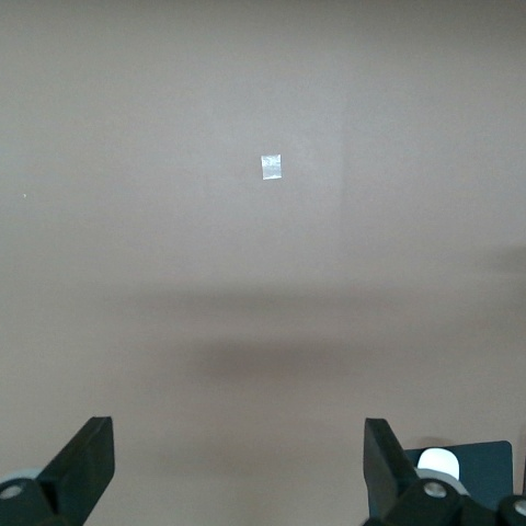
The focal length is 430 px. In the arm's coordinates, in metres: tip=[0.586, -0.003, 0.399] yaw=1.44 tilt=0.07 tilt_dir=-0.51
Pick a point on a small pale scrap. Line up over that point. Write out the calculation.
Small pale scrap: pixel (269, 161)
Spot straight below the gripper: (267, 266)
Offset right in the picture ≈ 0.005 m
Offset up in the picture ≈ 0.137 m
Picture right, in the arm's axes = (cos(yaw), sin(yaw)) = (cos(1.44), sin(1.44)) = (0.130, 0.991)
Picture up, in the arm's axes = (-sin(yaw), cos(yaw)) = (-0.991, 0.130)
Move = offset right * picture right + offset up * picture up = 0.005 * (0.130, 0.991) + 0.137 * (-0.991, 0.130) = (-0.135, 0.023) m
Goal = tip + move = (0.586, -0.003) + (-0.135, 0.023) = (0.451, 0.020) m
Distance to move = sqrt((-0.135)^2 + 0.023^2) = 0.137 m
Lined up before the move (within 0.02 m)? 0.137 >= 0.02, so no
